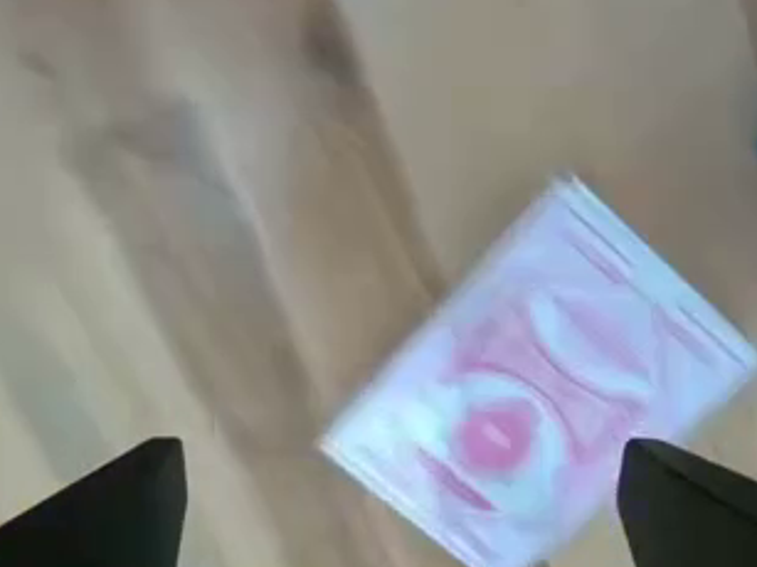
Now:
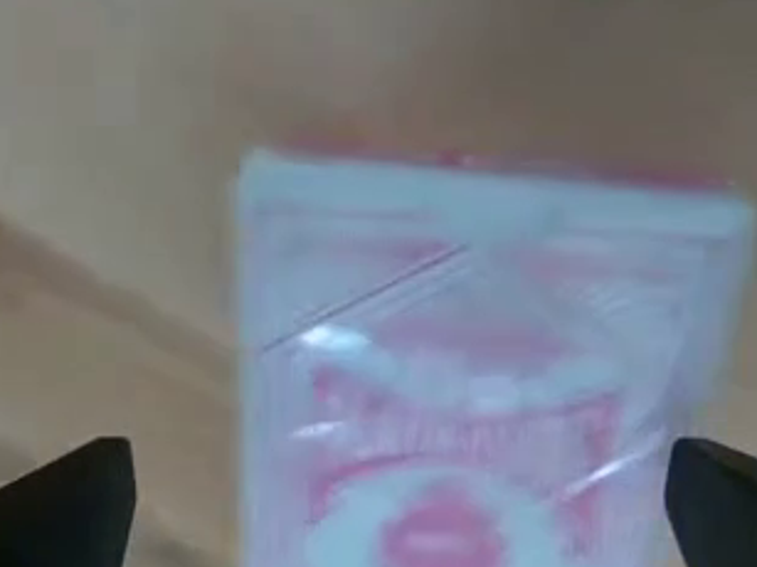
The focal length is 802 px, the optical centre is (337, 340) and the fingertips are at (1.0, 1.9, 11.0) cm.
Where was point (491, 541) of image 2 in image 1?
[523, 449]
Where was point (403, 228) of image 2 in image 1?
[614, 258]
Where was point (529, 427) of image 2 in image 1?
[589, 398]
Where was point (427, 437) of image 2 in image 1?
[539, 374]
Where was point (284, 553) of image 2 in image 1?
[408, 391]
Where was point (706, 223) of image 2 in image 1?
[742, 352]
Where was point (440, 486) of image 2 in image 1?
[520, 404]
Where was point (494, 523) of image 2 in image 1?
[532, 440]
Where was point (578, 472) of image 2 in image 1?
[592, 435]
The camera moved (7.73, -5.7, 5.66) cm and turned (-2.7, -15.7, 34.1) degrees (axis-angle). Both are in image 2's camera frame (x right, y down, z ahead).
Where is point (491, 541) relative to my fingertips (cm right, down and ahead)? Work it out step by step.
In image 1: (523, 449)
Lens distortion: small
Corrected for the turn = (523, 449) rotated by (2.7, 15.7, -34.1) degrees = (786, 218)
Parallax in y = 218 - 541 = -323 px
Pixels from centre = 218 - 340 = -122 px
Depth = (focal length × move down - pixels from centre × move ahead) / parallax = (802 × (-5.7) - (-122) × 5.66) / (-323) = (-4571.4 - (-690.52)) / (-323) = -3880.88 / (-323) = 12.0 cm
Right of the camera = (x - centre x) × depth / focal length = (491 - 337) × 12.0 / 802 = 2.3 cm
Down from the camera = (y - centre y) × depth / focal length = (541 - 340) × 12.0 / 802 = 3.0 cm
Offset = (right, down, depth) - fingertips = (2.3, 3.0, 12.0) - (1.0, 1.9, 11.0) = (1.3, 1.1, 1.0) cm
Between the fingers? maybe
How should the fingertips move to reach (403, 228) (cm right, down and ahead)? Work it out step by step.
In image 1: (614, 258)
Lens distortion: small
Corrected for the turn = (614, 258) rotated by (2.7, 15.7, -34.1) degrees = (757, -24)
Parallax in x = 757 - 403 = 354 px
Pixels from centre = 757 - 337 = 420 px
Depth = (focal length × move right - pixels from centre × move ahead) / parallax = (802 × 7.73 - 420 × 5.66) / 354 = (6199.46 - 2377.2) / 354 = 3822.26 / 354 = 10.8 cm
Right of the camera = (x - centre x) × depth / focal length = (403 - 337) × 10.8 / 802 = 0.9 cm
Down from the camera = (y - centre y) × depth / focal length = (228 - 340) × 10.8 / 802 = -1.5 cm
Offset = (right, down, depth) - fingertips = (0.9, -1.5, 10.8) - (1.0, 1.9, 11.0) = (-0.1, -3.4, -0.2) cm
Between the fingers? no
